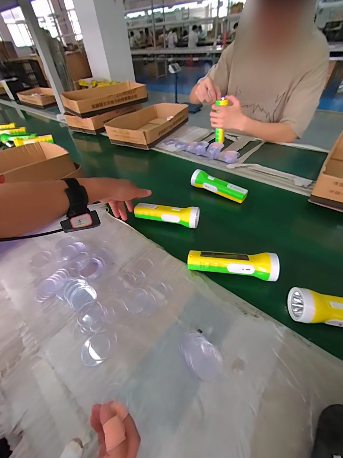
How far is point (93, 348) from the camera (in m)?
0.30
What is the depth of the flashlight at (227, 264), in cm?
38.1
